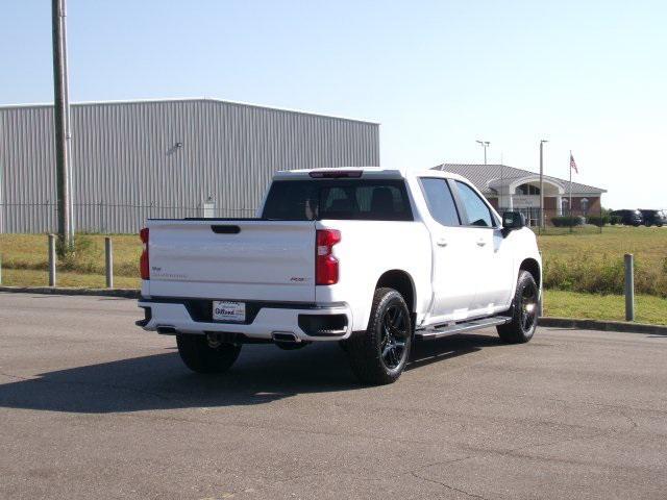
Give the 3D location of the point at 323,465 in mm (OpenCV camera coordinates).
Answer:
(-63, 1375, 6430)

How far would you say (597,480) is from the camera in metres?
6.12

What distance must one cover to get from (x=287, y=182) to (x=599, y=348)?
4307 millimetres

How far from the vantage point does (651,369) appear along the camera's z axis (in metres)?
10.4

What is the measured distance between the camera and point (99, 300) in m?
18.9

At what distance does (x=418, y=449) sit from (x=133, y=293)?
44.2 ft

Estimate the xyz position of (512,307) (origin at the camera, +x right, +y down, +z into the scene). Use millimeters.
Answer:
(2152, 696, 12117)

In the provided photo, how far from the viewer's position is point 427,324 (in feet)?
33.2

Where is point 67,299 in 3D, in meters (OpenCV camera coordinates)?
(-5.06, 0.94, 19.11)

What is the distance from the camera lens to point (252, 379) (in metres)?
9.72

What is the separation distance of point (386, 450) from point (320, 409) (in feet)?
4.73

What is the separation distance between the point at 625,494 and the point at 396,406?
2.72 m

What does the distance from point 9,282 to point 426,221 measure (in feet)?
49.6

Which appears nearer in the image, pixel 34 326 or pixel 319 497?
pixel 319 497

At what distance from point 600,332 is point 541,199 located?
202 feet

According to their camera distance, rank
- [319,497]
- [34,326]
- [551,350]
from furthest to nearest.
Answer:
[34,326], [551,350], [319,497]

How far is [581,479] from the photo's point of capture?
6.14 metres

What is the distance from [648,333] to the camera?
559 inches

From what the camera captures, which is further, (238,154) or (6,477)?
(238,154)

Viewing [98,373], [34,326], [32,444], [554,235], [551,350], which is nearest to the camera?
[32,444]

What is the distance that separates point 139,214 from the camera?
167 feet

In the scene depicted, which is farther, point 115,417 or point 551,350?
point 551,350

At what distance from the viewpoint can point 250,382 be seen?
954 cm
